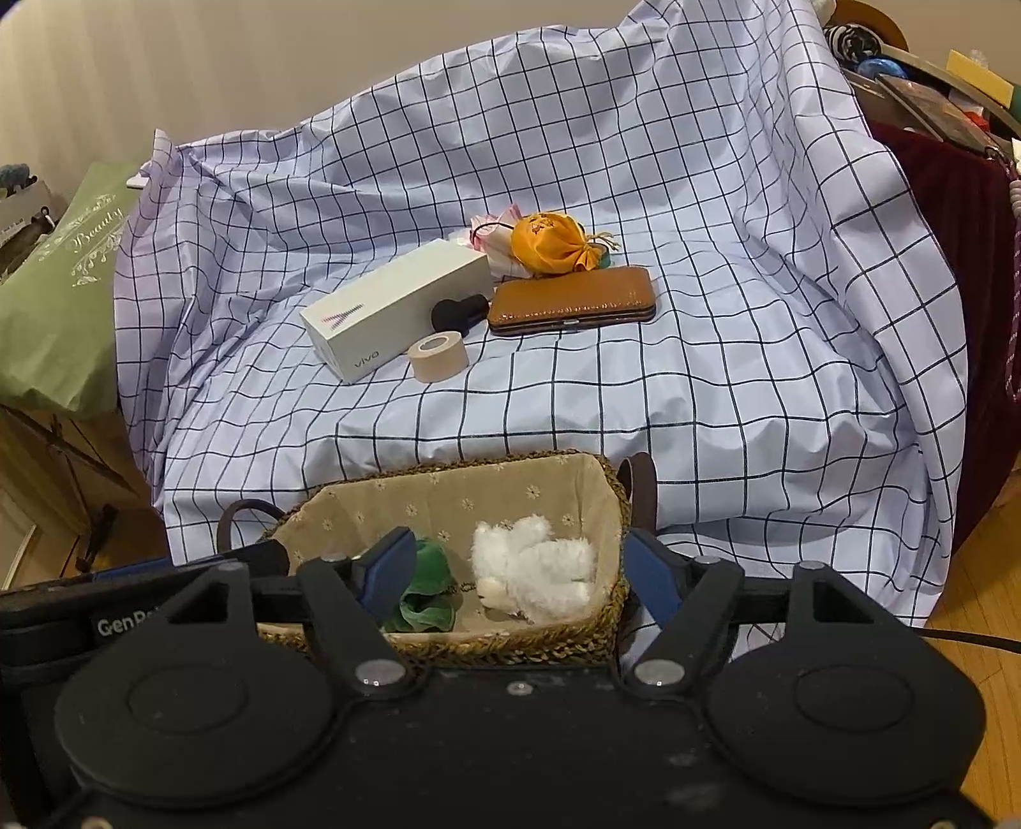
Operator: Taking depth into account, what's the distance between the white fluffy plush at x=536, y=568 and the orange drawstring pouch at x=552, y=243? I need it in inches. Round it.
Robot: 12
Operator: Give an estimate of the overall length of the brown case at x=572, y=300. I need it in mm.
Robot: 152
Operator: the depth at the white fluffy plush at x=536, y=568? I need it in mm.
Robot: 269
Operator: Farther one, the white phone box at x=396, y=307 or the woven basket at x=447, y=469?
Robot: white phone box
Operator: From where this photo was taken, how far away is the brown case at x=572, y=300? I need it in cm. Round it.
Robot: 42
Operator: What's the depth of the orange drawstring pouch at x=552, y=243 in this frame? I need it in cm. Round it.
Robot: 44
